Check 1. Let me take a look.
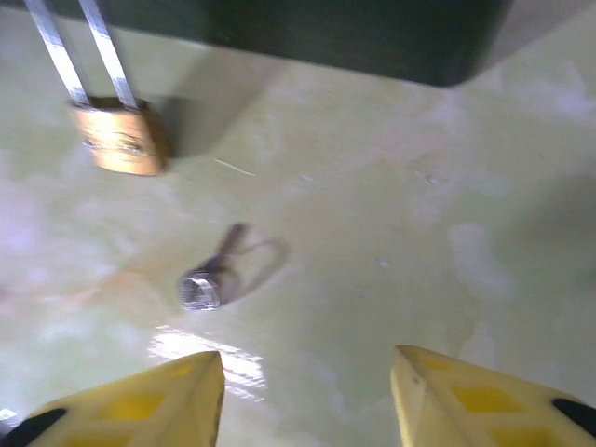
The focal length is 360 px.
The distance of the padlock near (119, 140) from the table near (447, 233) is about 11.6 centimetres.
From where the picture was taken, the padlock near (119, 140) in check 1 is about 12.6 centimetres away.
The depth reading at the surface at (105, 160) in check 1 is 13.5 centimetres.
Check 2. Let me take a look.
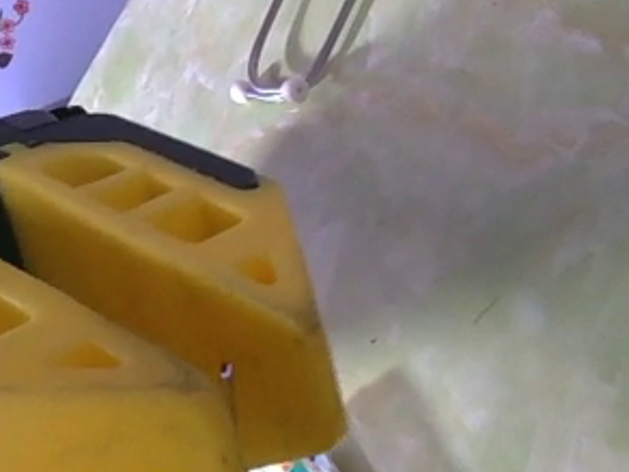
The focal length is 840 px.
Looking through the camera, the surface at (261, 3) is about 47.2 centimetres away.
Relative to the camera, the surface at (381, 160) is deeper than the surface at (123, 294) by 24.9 centimetres.
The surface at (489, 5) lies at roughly 34.1 centimetres from the camera.
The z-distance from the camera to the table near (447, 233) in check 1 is 11.6 centimetres.
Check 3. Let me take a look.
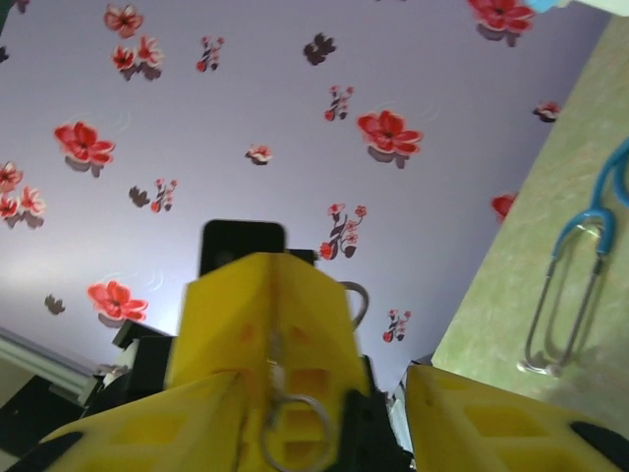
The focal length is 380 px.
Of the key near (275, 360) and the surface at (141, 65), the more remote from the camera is the surface at (141, 65).
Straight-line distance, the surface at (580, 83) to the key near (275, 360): 67.0 centimetres.
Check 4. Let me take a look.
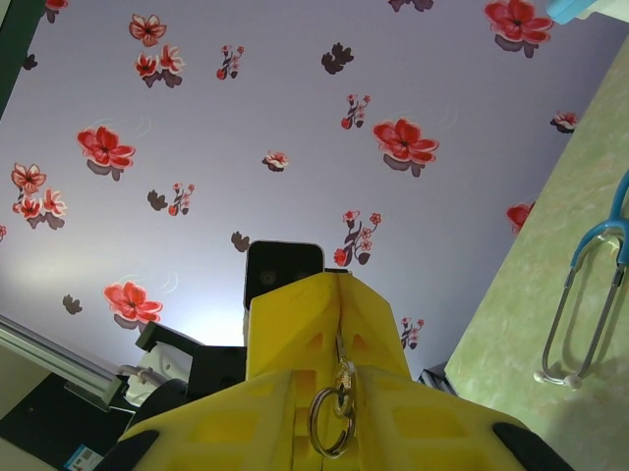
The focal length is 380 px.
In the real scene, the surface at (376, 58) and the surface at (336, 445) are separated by 68.0 centimetres, point to point.
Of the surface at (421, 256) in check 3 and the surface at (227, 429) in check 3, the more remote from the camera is the surface at (421, 256) in check 3.
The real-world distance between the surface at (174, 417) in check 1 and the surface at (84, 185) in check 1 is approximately 12.3 centimetres.
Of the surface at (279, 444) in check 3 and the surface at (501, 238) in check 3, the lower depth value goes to the surface at (279, 444) in check 3.
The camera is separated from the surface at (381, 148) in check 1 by 12.3 centimetres.
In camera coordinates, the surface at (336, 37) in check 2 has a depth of 40.5 centimetres.
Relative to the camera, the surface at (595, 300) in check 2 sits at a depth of 26.3 centimetres.
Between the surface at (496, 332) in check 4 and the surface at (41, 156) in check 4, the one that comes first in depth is the surface at (496, 332) in check 4.
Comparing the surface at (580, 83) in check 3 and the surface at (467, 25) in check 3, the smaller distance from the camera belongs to the surface at (580, 83) in check 3.
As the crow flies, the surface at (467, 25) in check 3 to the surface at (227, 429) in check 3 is 75.3 centimetres.
